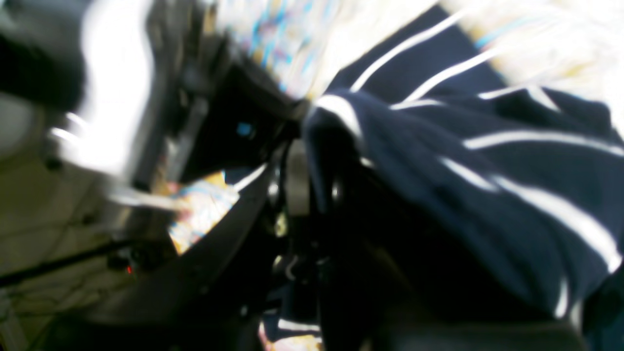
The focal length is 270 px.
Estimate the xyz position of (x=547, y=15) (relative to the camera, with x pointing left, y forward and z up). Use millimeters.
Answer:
(-123, 138, 84)

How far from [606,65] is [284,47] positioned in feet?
0.57

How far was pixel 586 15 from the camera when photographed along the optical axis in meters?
0.14

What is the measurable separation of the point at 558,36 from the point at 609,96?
4.0 centimetres

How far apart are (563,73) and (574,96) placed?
0.01 meters

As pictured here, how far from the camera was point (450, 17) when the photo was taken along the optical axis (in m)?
0.15

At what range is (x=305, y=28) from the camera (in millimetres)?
167

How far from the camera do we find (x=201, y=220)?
20.3cm

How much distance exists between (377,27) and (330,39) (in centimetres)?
2.9

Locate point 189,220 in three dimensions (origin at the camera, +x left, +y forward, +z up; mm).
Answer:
(95, 205, -34)

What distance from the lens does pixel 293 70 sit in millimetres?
172

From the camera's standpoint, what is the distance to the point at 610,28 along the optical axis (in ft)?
0.43

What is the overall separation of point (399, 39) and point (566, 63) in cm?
8.7

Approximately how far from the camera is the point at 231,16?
177 mm

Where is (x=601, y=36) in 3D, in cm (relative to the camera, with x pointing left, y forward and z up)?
(-14.9, 13.4, 7.2)

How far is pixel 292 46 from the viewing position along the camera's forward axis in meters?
0.17

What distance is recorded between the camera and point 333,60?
167mm

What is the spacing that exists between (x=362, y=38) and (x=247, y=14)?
3.05 inches
